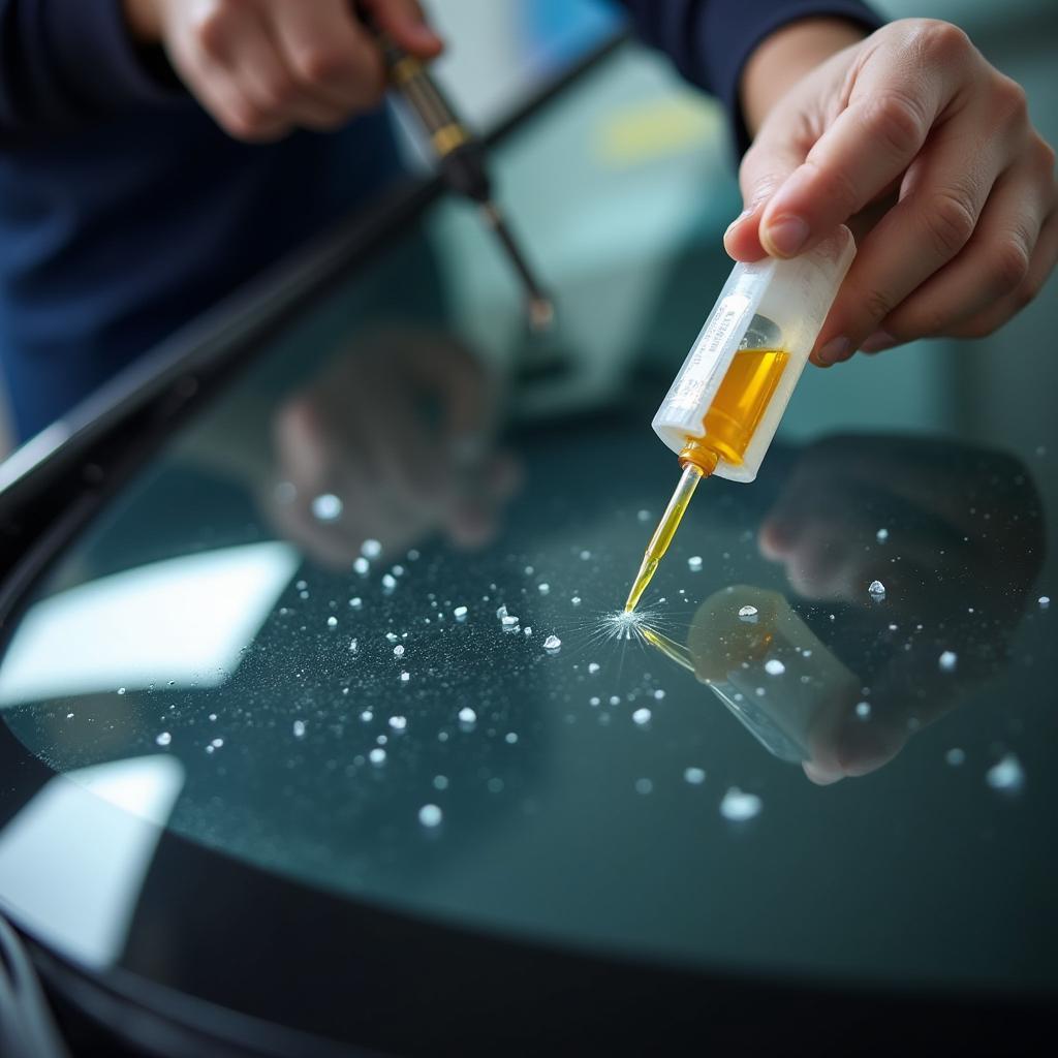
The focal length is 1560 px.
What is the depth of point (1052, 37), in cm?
68.5
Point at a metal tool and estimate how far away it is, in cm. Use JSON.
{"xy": [460, 163], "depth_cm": 56.7}
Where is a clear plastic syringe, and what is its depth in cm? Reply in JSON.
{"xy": [742, 376], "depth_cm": 40.4}
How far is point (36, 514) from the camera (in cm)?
50.0
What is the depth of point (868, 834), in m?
0.325
